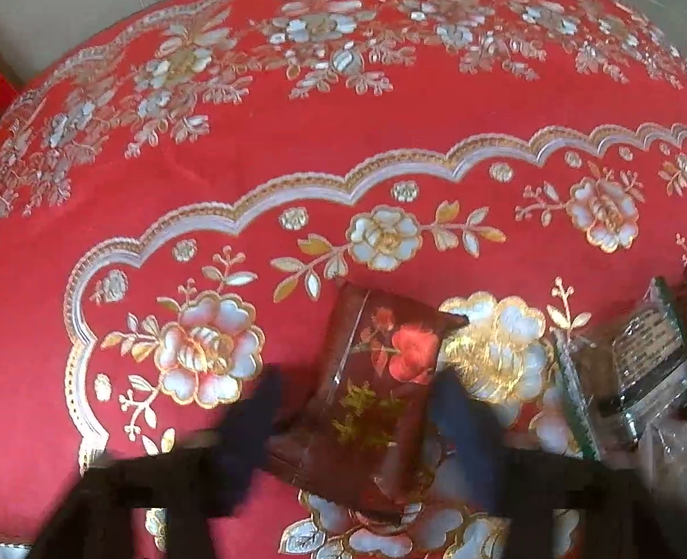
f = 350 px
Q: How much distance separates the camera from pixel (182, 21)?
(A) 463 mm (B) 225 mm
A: (B) 225 mm
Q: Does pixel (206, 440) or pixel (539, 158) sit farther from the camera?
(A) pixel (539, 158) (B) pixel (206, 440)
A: (A) pixel (539, 158)
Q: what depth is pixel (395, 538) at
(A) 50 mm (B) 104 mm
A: (B) 104 mm
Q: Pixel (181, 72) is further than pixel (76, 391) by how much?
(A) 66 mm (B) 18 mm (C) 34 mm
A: (A) 66 mm
